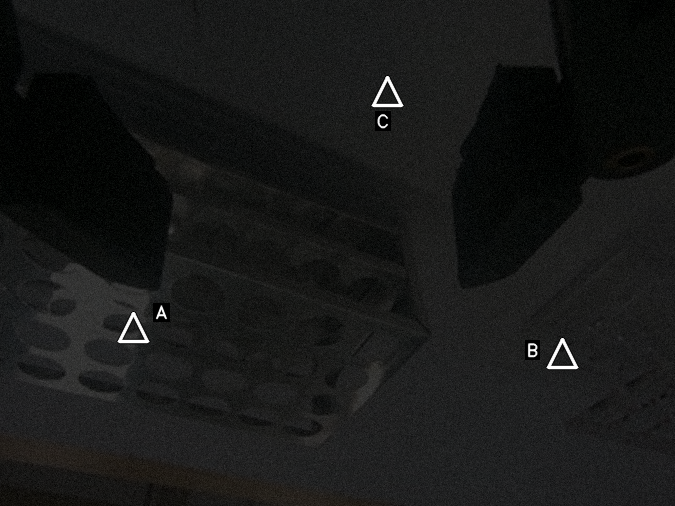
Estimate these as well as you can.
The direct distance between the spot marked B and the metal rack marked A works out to 22 cm.
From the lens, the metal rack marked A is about 17 cm away.
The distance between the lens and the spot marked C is 19 cm.
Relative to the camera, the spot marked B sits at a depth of 25 cm.
